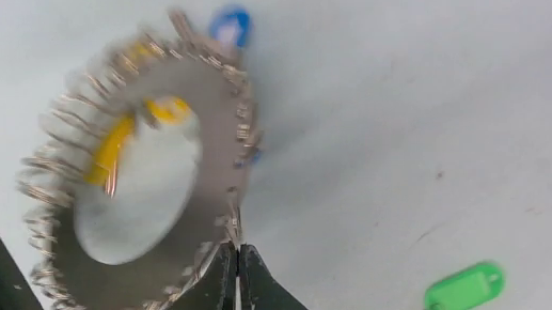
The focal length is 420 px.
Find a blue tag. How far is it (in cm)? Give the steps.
Location: (231, 26)
Edge pixels: (213, 20), (249, 29)
Span in the image = √((249 - 213)² + (29 - 20)²) = 37 px
Actual span ≈ 2.2 cm
Distance = focal length × actual span / span in the image = 420 × 2.2 / 37 = 25.0 cm
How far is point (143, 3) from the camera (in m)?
0.242
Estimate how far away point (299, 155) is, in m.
0.245
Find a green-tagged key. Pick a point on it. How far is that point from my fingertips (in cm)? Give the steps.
Where the fingertips would meet: pixel (238, 252), depth ≈ 14.9 cm
Green-tagged key: pixel (477, 283), depth ≈ 24.4 cm
Forward = object depth - fingertip depth = 24.4 - 14.9 = 9.5 cm
Right of the fingertips ≈ 14.0 cm
Down from the fingertips ≈ 2.9 cm
Distance = √(forward² + right² + down²) = √(9.5² + 14.0² + 2.9²) = 17.2 cm
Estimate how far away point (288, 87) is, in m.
0.243
